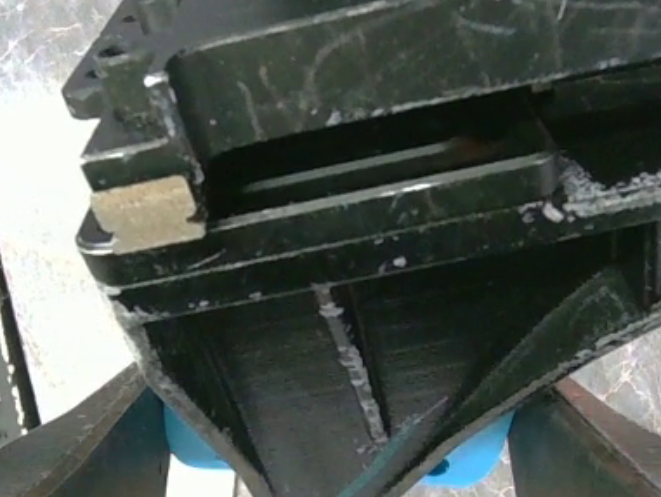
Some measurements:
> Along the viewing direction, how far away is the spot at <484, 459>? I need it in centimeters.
14.0 cm
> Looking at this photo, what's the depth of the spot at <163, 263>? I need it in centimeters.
8.0 cm
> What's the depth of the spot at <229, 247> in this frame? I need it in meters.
0.079 m
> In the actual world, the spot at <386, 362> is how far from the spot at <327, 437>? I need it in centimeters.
1.8 cm
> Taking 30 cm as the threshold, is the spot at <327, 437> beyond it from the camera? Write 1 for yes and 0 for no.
0
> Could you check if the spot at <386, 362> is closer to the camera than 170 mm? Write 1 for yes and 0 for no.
1
